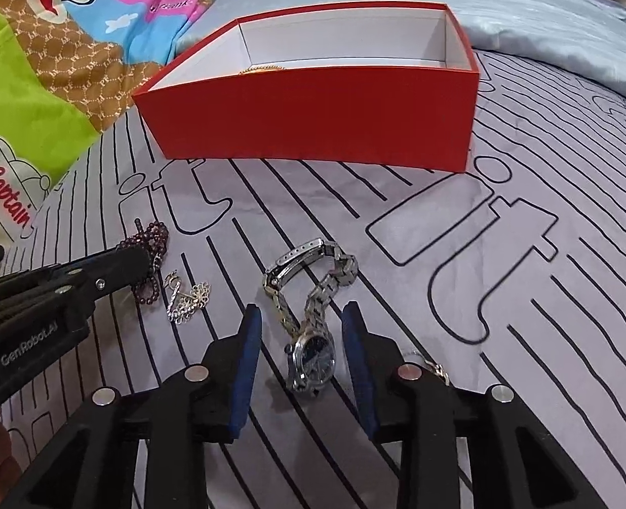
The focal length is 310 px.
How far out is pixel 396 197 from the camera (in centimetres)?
16.6

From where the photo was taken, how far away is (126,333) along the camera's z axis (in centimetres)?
14.8

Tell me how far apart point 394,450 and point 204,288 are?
0.119 m

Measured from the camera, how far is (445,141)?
15.3cm

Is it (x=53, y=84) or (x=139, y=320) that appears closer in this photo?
(x=139, y=320)

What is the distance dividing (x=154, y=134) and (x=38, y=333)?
7.52 inches

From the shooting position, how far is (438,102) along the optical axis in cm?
13.4

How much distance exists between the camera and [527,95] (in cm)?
20.4

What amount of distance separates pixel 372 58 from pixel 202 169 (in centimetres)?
21.0

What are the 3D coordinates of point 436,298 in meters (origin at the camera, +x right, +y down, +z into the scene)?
(0.055, 0.020, 0.132)

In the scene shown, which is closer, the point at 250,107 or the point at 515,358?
the point at 515,358

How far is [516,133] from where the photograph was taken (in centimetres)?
18.0

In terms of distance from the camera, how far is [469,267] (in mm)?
136

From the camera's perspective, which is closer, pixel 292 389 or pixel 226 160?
pixel 292 389

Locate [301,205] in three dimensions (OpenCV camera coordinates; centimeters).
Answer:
(-0.7, -2.8, 17.5)

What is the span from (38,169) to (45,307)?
31.0cm

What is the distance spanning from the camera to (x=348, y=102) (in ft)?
0.491
